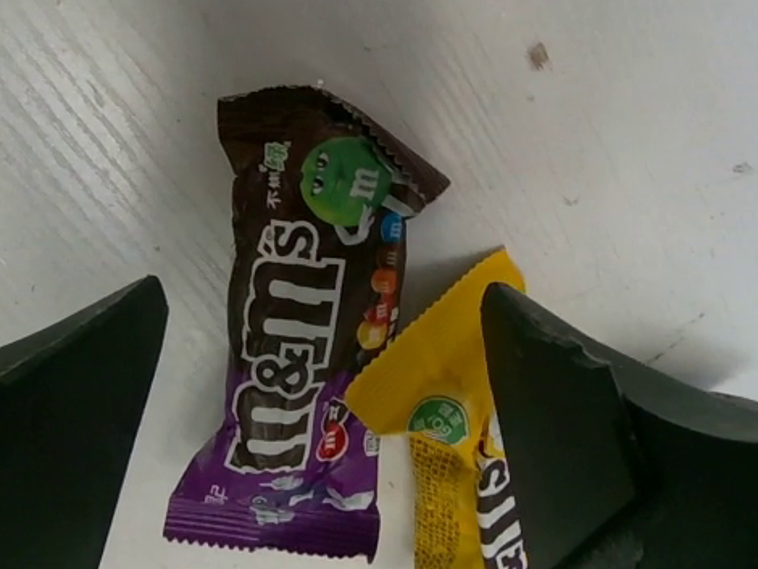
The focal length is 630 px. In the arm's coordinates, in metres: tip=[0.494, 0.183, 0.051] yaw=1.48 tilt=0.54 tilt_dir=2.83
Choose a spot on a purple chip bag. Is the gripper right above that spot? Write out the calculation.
Purple chip bag: pixel (328, 187)
Spot straight below the gripper: (321, 287)
Offset right in the image ≈ 0.002 m
Offset up in the image ≈ 0.024 m
Image right, in the arm's axes = (cos(yaw), sin(yaw)) = (cos(1.48), sin(1.48)) = (0.091, 0.996)
Image up, in the arm's axes = (-sin(yaw), cos(yaw)) = (-0.996, 0.091)
Move = offset right · image right + offset up · image up = 0.002 · (0.091, 0.996) + 0.024 · (-0.996, 0.091) = (-0.024, 0.004) m
Target = tip + move = (0.494, 0.183) + (-0.024, 0.004) = (0.470, 0.187) m
Length of the move = √((-0.024)² + 0.004²) = 0.024 m
Lined up (within 0.02 m)? 0.024 ≥ 0.02, so no
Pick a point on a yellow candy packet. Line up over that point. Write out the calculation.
Yellow candy packet: pixel (424, 389)
Spot straight below the gripper: (321, 287)
Offset right in the image ≈ 0.026 m
Offset up in the image ≈ -0.030 m
Image right, in the arm's axes = (cos(yaw), sin(yaw)) = (cos(1.48), sin(1.48)) = (0.091, 0.996)
Image up, in the arm's axes = (-sin(yaw), cos(yaw)) = (-0.996, 0.091)
Move = offset right · image right + offset up · image up = 0.026 · (0.091, 0.996) + (-0.030) · (-0.996, 0.091) = (0.032, 0.023) m
Target = tip + move = (0.494, 0.183) + (0.032, 0.023) = (0.526, 0.206) m
Length of the move = √(0.032² + 0.023²) = 0.039 m
Lined up before moving (within 0.02 m)? 0.039 ≥ 0.02, so no
